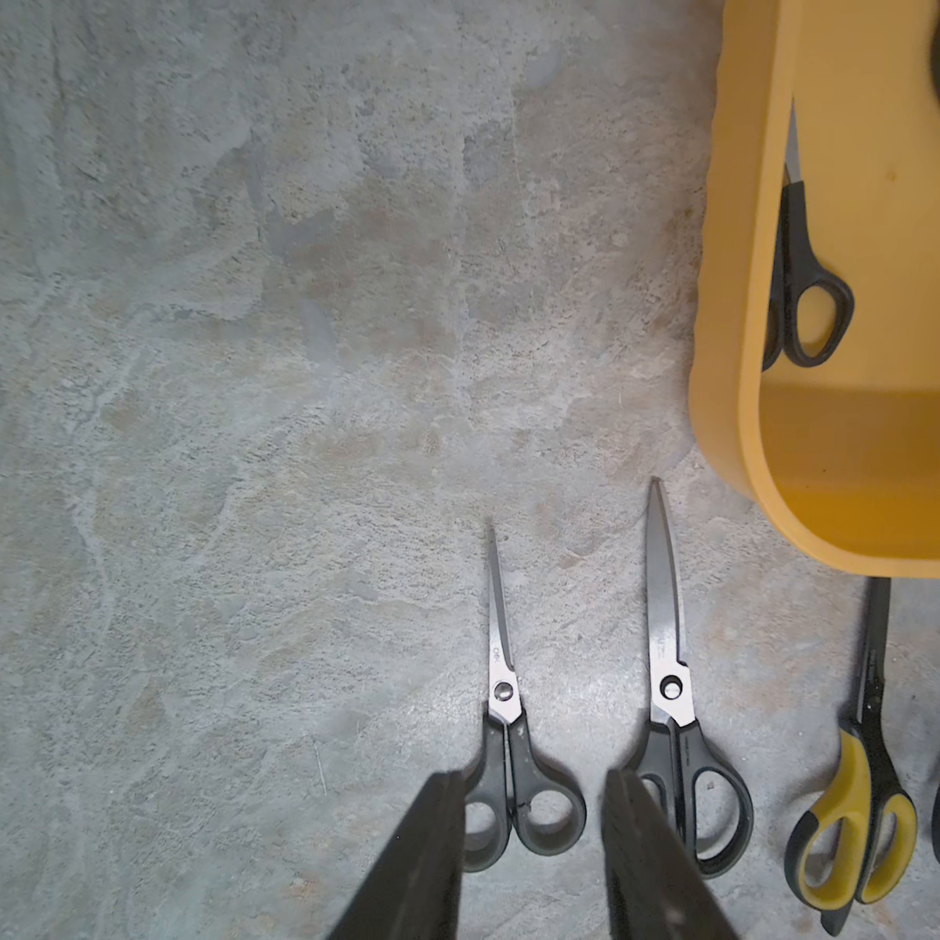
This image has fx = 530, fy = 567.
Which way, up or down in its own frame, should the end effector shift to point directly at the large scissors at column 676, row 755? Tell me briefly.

It's down in the gripper's frame.

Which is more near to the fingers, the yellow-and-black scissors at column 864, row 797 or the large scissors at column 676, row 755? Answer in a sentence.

Between the yellow-and-black scissors at column 864, row 797 and the large scissors at column 676, row 755, the end effector is closest to the large scissors.

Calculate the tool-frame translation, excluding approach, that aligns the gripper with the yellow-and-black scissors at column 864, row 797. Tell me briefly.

The gripper should go 142 mm right and 130 mm down.

